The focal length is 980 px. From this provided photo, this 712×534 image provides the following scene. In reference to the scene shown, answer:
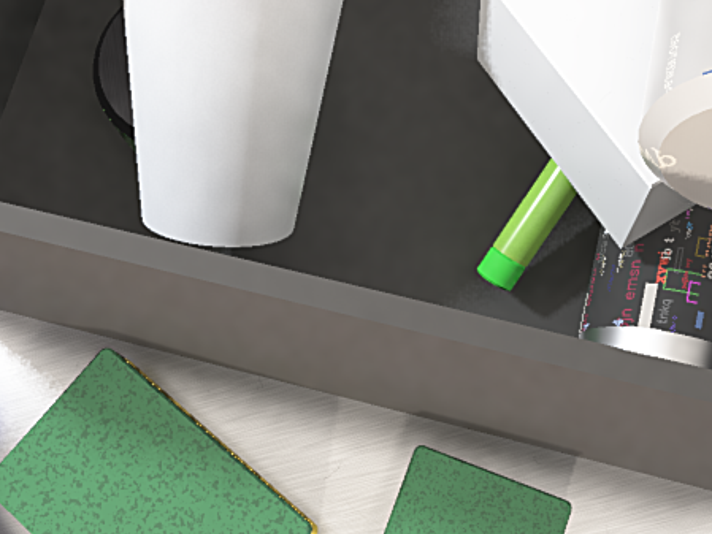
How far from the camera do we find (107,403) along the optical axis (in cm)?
39.2

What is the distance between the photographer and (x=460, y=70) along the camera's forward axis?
0.45 meters

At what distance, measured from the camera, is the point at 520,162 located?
1.437 ft

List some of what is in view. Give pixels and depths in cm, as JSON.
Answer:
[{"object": "sponge", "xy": [151, 512], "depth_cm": 37.9}, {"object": "cup", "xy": [225, 70], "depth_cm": 33.4}]

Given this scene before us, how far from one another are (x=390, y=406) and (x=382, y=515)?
0.04 m

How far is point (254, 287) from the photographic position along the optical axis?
25.5 centimetres

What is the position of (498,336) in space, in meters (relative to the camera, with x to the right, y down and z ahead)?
(0.036, 0.018, 0.248)

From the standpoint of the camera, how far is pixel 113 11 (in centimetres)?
47.2

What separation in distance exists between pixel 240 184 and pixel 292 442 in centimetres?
12.1

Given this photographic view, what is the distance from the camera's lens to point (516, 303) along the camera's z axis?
0.42 meters

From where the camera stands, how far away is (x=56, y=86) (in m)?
0.46

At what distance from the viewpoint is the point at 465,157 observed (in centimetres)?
44.0

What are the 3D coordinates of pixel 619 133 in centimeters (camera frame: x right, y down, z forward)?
(8.3, -4.2, 31.0)
